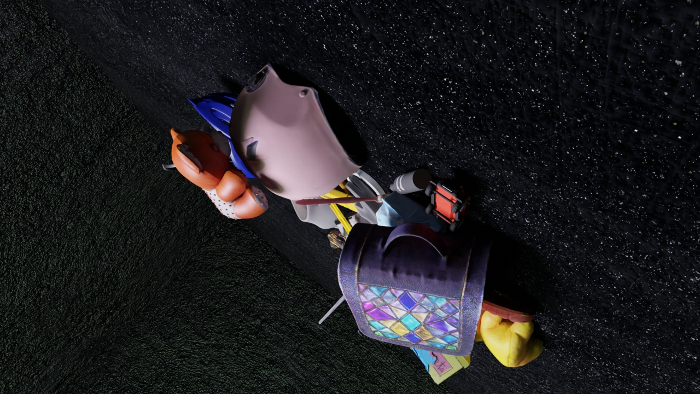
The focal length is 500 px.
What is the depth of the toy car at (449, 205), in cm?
67.2
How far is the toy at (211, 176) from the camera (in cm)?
81.0
